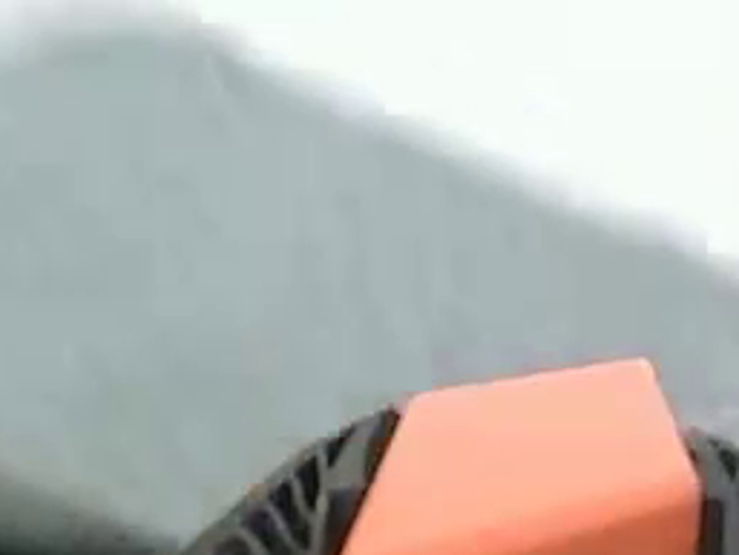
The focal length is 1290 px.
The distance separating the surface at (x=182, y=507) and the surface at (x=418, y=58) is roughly 0.27 metres.
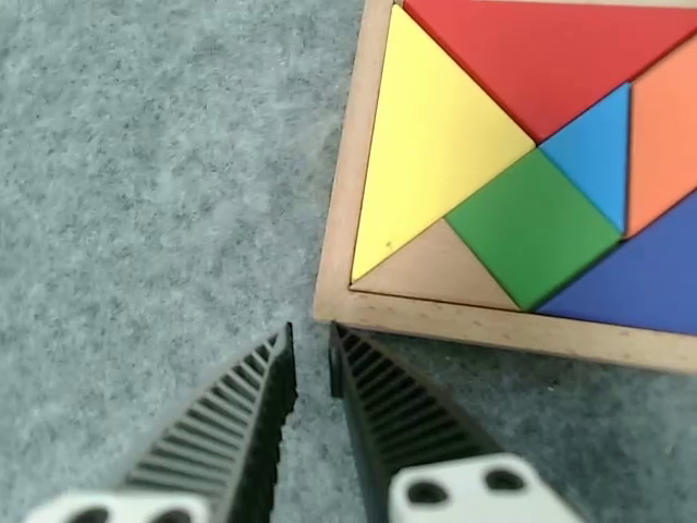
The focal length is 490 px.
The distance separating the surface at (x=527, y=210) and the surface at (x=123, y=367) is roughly 0.13 metres.
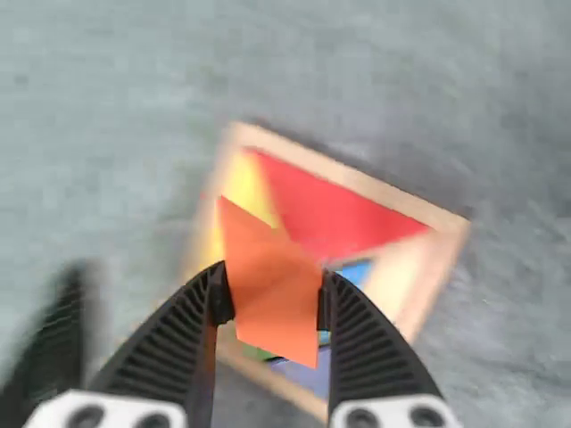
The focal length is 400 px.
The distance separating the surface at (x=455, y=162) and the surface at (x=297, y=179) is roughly 0.08 metres.
